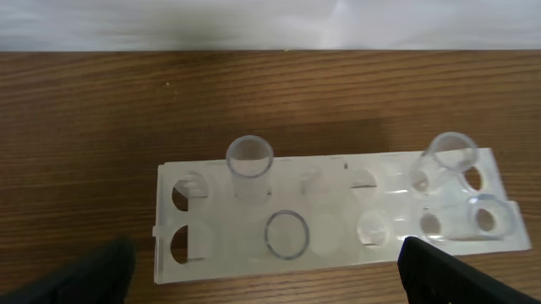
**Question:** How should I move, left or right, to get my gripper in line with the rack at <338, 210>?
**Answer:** right

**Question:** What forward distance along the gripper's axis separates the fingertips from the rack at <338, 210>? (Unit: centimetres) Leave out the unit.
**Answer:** 4.3

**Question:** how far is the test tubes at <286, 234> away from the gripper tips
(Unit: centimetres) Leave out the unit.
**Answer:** 3.8

